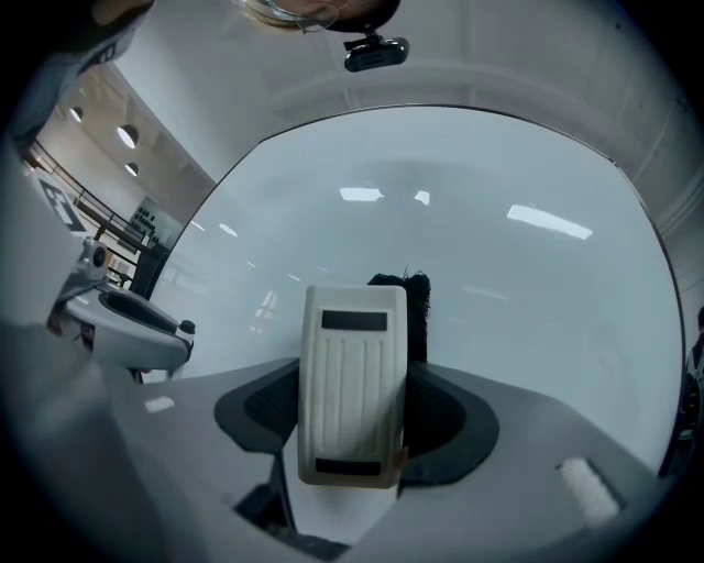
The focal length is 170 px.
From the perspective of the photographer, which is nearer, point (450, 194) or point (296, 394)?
point (296, 394)

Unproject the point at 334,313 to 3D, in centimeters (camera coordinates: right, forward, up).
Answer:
(-1.0, 8.4, -1.8)

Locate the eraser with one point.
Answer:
(350, 385)

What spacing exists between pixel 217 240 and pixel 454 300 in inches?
15.09

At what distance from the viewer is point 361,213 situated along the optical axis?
16.9cm

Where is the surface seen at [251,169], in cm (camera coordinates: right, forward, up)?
(-27.8, 36.0, 29.7)

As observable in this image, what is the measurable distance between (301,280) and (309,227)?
0.224 feet

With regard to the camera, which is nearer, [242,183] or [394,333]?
[394,333]

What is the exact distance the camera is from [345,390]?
0.237 feet

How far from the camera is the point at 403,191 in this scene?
16.4 centimetres

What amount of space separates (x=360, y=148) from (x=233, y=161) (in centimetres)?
284.9

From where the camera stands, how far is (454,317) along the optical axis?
0.11m

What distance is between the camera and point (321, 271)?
15.7 cm

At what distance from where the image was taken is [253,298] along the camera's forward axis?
6.83 inches

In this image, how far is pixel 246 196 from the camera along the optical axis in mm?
291

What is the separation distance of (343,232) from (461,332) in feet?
0.45

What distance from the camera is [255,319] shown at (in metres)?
0.16

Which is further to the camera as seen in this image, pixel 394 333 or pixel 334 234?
pixel 334 234
